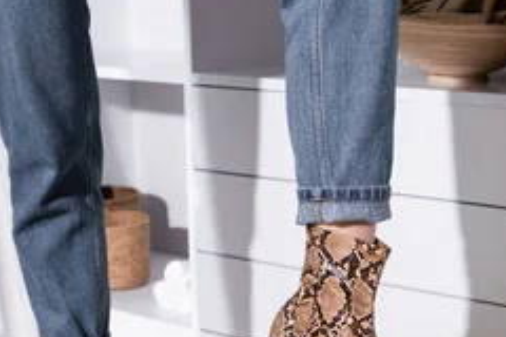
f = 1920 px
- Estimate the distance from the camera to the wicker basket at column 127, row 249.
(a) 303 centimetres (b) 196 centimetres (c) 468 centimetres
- a
